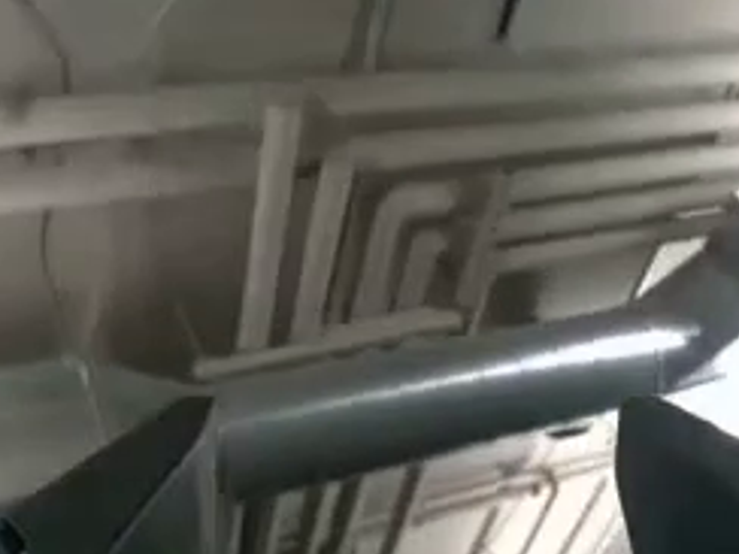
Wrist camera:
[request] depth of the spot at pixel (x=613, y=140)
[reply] 2.57 m
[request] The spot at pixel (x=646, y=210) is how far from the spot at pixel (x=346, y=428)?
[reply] 1.09 m
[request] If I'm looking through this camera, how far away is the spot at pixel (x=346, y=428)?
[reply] 2.42 m
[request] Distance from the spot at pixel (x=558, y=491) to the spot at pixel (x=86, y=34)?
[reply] 2.69 m
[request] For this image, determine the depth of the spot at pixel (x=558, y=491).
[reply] 3.87 m
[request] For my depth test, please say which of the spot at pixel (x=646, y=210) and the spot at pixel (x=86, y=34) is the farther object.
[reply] The spot at pixel (x=646, y=210)
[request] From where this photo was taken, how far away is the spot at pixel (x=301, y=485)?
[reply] 2.46 m
